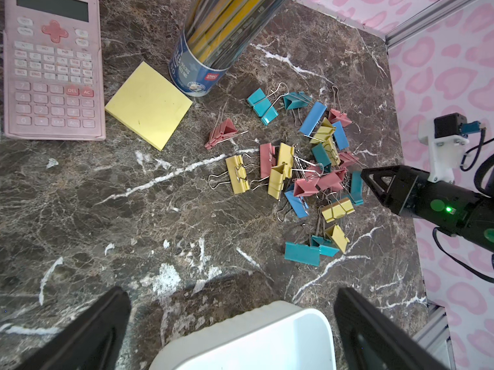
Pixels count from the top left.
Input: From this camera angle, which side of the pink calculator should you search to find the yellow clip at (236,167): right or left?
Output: Right
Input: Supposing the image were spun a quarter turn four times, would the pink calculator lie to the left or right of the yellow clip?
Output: Left
